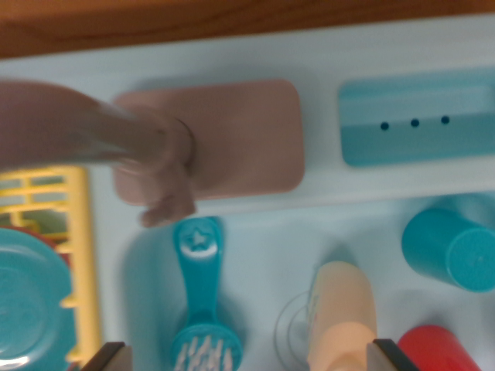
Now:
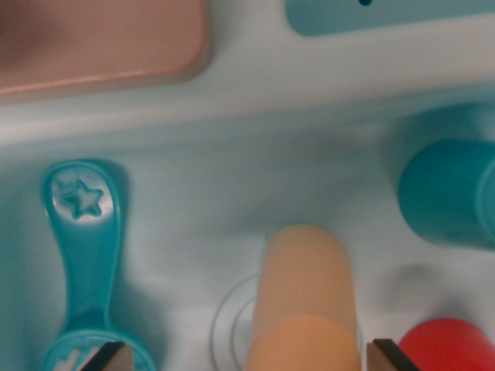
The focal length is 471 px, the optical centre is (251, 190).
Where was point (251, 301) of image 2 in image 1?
[303, 309]
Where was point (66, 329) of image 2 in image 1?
[189, 323]
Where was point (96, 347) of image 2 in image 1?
[208, 335]
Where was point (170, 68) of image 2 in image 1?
[282, 190]
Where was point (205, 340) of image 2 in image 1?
[271, 333]
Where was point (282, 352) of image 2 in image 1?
[337, 342]
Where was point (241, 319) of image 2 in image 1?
[296, 321]
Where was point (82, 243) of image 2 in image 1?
[196, 268]
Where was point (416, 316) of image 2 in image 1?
[412, 323]
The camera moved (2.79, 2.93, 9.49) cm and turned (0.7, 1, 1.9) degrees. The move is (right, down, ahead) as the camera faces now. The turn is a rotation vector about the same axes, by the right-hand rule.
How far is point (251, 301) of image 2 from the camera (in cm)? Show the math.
Same point in image 1: (303, 309)
Lens distortion: small
Corrected for the turn = (303, 309) rotated by (-0.7, -1, -1.9) degrees = (299, 313)
Parallax in x = 299 - 251 = 48 px
Pixels from centre = 299 - 251 = 48 px
Depth = (focal length × move right - pixels from centre × move ahead) / parallax = (471 × 2.79 - 48 × 9.49) / 48 = (1314.09 - 455.52) / 48 = 858.57 / 48 = 17.9 cm
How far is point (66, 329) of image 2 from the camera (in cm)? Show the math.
Same point in image 1: (189, 323)
Lens distortion: small
Corrected for the turn = (189, 323) rotated by (-0.7, -1, -1.9) degrees = (185, 332)
Parallax in x = 185 - 66 = 119 px
Pixels from centre = 185 - 251 = -66 px
Depth = (focal length × move right - pixels from centre × move ahead) / parallax = (471 × 2.79 - (-66) × 9.49) / 119 = (1314.09 - (-626.34)) / 119 = 1940.43 / 119 = 16.3 cm
